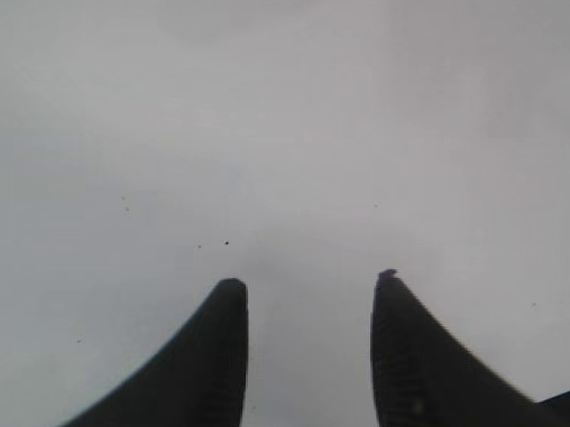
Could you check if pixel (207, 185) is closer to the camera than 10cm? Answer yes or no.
no
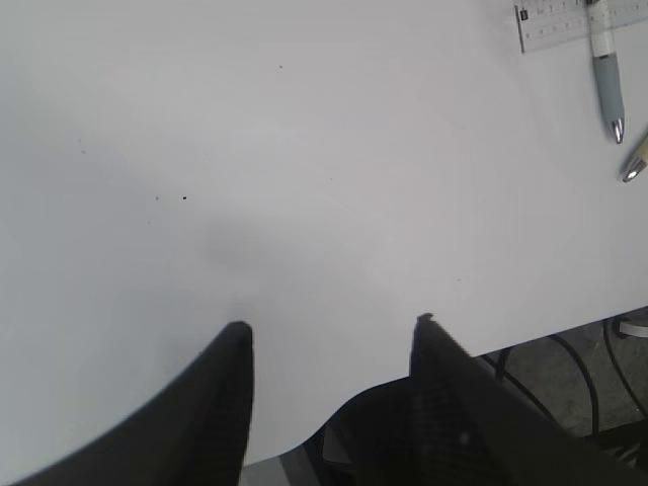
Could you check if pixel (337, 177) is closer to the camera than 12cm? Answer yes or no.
no
